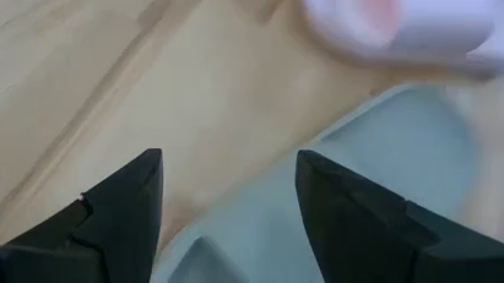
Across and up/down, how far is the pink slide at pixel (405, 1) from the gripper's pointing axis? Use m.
Move the gripper 0.126 m to the right and 0.026 m up.

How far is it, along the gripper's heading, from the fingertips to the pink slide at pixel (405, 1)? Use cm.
Approx. 16.7 cm.

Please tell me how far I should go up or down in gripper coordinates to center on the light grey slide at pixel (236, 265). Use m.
It's 0.064 m down in the gripper's frame.

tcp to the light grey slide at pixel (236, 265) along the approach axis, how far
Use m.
0.031 m along the approach axis.

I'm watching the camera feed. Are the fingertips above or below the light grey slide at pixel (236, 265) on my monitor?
The fingertips appear above the light grey slide at pixel (236, 265) in the image.

